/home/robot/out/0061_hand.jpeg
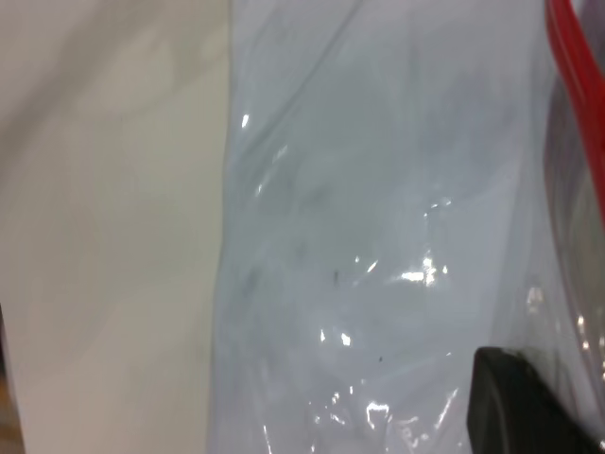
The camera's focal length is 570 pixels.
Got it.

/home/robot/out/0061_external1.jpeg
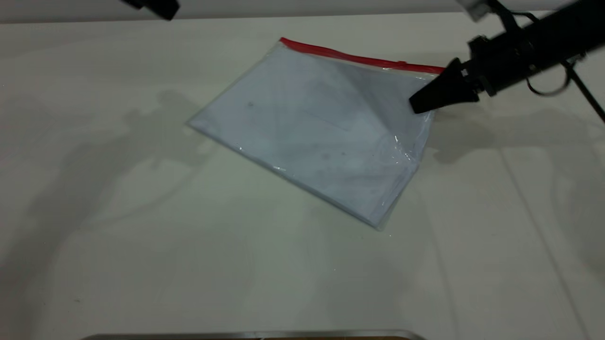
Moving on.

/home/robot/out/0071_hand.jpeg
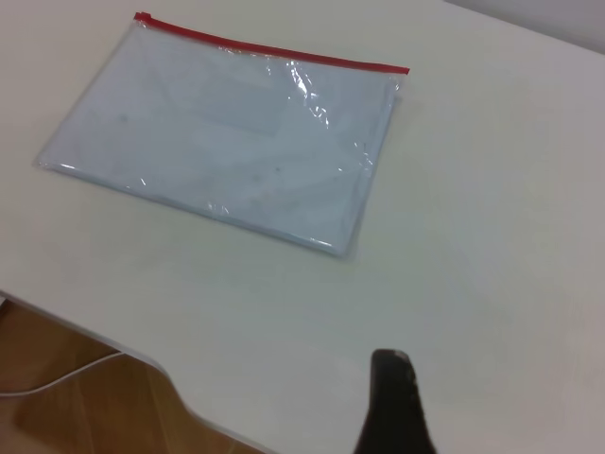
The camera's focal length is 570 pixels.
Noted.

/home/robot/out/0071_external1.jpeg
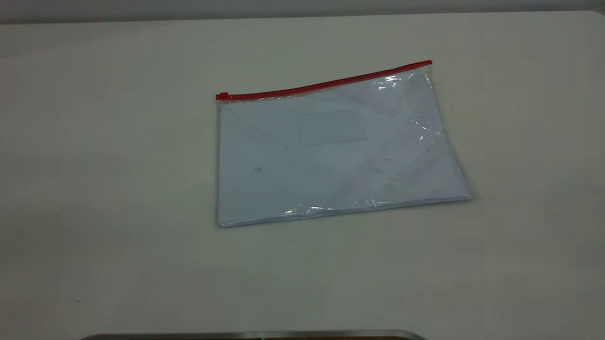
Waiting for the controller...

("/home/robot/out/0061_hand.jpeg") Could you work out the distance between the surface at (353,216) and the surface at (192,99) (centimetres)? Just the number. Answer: 14.7
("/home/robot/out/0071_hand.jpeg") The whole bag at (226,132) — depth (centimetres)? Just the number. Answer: 60.2
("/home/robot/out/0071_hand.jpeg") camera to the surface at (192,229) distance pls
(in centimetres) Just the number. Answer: 53.9
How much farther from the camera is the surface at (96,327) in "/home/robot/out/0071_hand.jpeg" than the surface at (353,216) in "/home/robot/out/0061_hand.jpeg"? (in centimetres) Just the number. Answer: 24.9
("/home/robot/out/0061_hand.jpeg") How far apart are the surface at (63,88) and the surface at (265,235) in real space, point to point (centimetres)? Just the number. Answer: 28.0
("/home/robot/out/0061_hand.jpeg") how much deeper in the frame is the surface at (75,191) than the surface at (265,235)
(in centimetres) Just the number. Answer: 13.2
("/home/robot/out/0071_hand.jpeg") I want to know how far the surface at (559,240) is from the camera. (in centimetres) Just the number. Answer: 55.7
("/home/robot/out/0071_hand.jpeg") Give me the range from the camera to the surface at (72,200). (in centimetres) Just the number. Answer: 54.8
